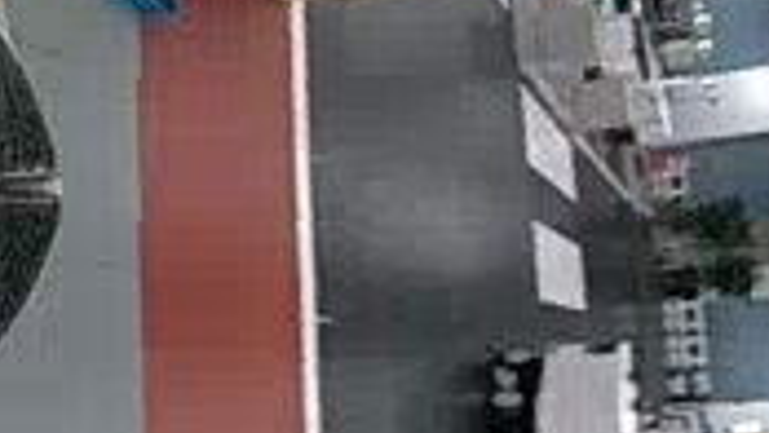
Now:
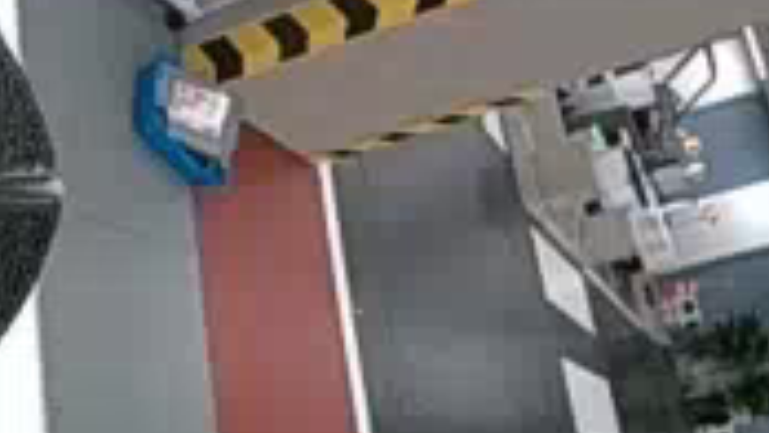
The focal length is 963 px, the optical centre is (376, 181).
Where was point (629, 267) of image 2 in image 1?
[621, 137]
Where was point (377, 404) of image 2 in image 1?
[325, 253]
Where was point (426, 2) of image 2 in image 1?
out of view
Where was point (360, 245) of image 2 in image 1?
[328, 91]
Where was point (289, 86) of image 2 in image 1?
out of view
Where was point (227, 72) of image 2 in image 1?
out of view
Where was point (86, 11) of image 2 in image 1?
out of view
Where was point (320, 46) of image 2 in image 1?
out of view
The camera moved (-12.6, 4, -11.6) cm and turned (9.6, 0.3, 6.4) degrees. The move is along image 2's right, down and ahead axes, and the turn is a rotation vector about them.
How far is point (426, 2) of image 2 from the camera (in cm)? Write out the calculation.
Match in image 1: out of view, so can't triangulate
Estimated depth ≈ 232.8 cm
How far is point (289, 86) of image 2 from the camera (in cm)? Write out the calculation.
Match in image 1: out of view, so can't triangulate
Estimated depth ≈ 262.8 cm
